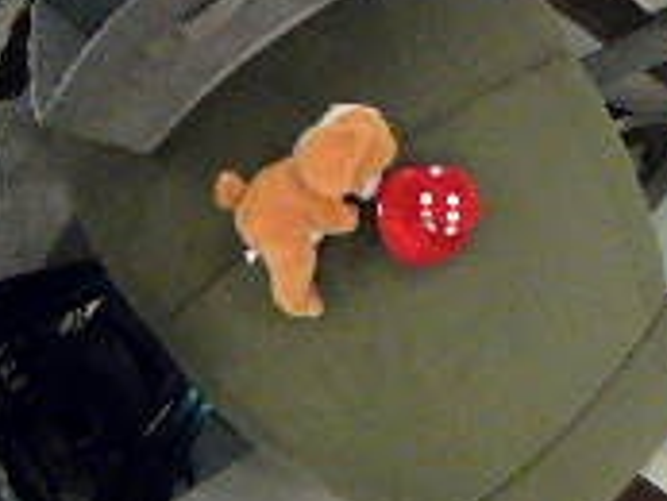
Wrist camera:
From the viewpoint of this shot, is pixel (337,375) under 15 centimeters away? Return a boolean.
False
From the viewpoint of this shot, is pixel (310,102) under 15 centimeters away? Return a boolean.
False
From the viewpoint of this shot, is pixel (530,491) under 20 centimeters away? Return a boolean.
False
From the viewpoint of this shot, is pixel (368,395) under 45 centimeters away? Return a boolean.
True
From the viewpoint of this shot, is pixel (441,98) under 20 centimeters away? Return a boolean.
False
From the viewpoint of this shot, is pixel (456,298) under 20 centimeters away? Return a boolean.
False
